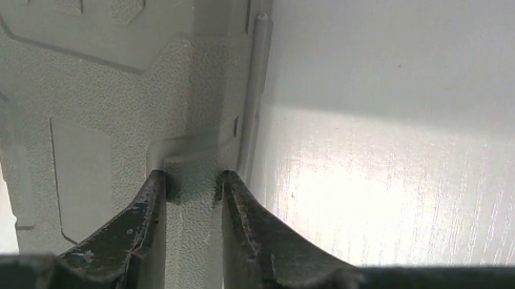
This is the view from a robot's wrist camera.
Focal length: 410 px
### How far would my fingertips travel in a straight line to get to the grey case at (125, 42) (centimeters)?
5.4

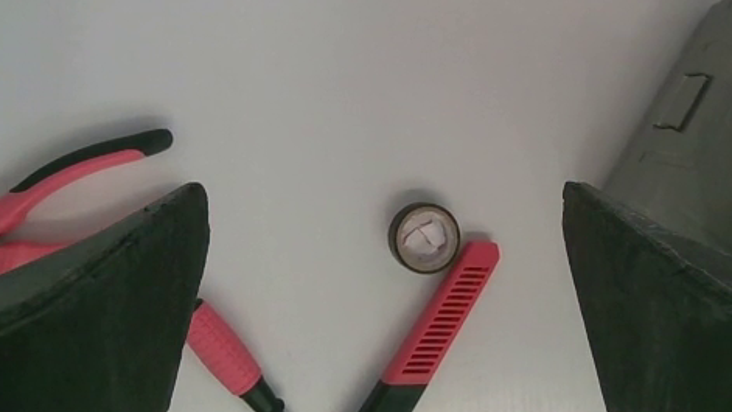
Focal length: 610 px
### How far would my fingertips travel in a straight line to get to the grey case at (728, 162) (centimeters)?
30.9

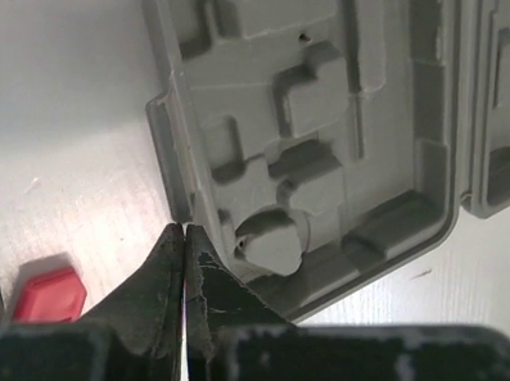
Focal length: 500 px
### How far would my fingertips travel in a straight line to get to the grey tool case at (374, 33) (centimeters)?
10.6

